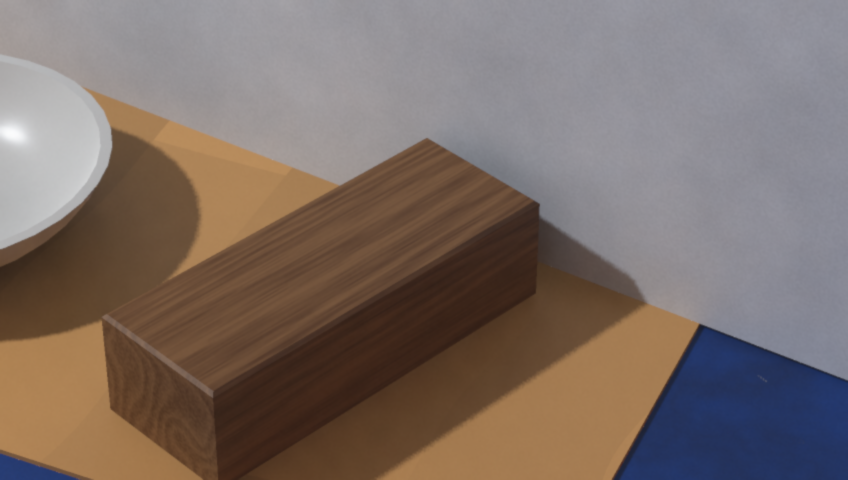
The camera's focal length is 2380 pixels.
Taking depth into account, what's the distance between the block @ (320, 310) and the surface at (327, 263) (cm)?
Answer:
~1.8 cm
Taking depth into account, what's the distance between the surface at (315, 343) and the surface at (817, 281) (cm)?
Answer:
~12.1 cm
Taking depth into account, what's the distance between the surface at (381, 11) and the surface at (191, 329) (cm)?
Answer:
~10.4 cm
